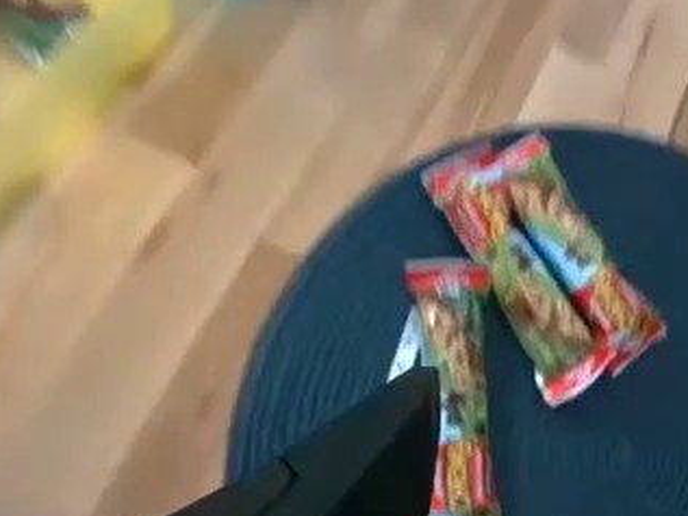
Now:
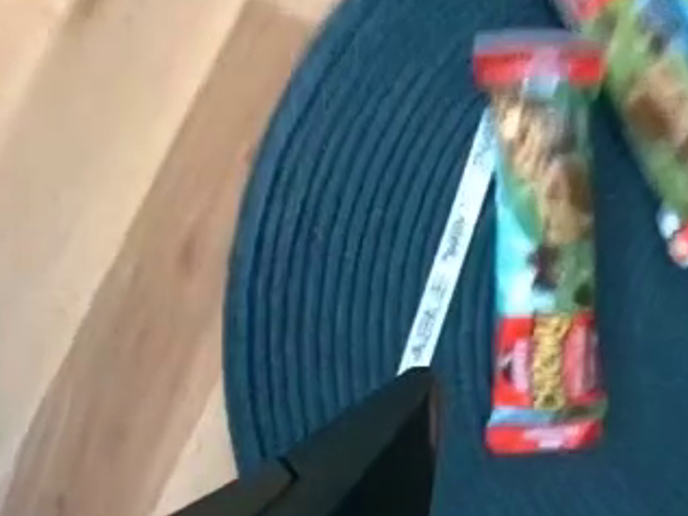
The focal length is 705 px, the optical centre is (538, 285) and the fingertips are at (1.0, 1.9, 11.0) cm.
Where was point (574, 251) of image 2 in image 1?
[473, 397]
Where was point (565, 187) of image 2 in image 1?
[466, 354]
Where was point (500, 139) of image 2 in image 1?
[422, 325]
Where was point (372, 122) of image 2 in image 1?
[337, 316]
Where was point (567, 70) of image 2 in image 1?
[466, 280]
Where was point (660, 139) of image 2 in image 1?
[530, 324]
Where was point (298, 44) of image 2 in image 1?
[289, 268]
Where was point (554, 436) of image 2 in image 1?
out of view
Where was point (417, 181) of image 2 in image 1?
[367, 354]
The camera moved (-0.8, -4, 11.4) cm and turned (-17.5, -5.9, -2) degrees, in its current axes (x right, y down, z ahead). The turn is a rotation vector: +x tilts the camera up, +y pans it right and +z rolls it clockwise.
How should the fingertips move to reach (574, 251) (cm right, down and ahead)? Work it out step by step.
Same point in image 1: (473, 397)
Lens distortion: small
With the camera's turn undone = (473, 397) rotated by (17.5, 5.9, 2) degrees = (546, 179)
Disparity in y = 179 - 251 = -72 px
Pixels from centre = 179 - 285 = -106 px
Depth = (focal length × move down - pixels from centre × move ahead) / disparity = (705 × (-4) - (-106) × 11.4) / (-72) = (-2820 - (-1208.4)) / (-72) = -1611.6 / (-72) = 22.4 cm
Right of the camera = (x - centre x) × depth / focal length = (574 - 538) × 22.4 / 705 = 1.1 cm
Down from the camera = (y - centre y) × depth / focal length = (251 - 285) × 22.4 / 705 = -1.1 cm
Offset = (right, down, depth) - fingertips = (1.1, -1.1, 22.4) - (1.0, 1.9, 11.0) = (0.1, -3.0, 11.4) cm
Between the fingers? no
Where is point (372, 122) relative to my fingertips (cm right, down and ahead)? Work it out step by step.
Same point in image 1: (337, 316)
Lens distortion: small
With the camera's turn undone = (337, 316) rotated by (17.5, 5.9, 2) degrees = (411, 92)
Disparity in x = 411 - 372 = 39 px
Pixels from centre = 411 - 538 = -127 px
Depth = (focal length × move right - pixels from centre × move ahead) / disparity = (705 × (-0.8) - (-127) × 11.4) / 39 = (-564 - (-1447.8)) / 39 = 883.8 / 39 = 22.7 cm
Right of the camera = (x - centre x) × depth / focal length = (372 - 538) × 22.7 / 705 = -5.3 cm
Down from the camera = (y - centre y) × depth / focal length = (122 - 285) × 22.7 / 705 = -5.2 cm
Offset = (right, down, depth) - fingertips = (-5.3, -5.2, 22.7) - (1.0, 1.9, 11.0) = (-6.3, -7.1, 11.7) cm
Between the fingers? no
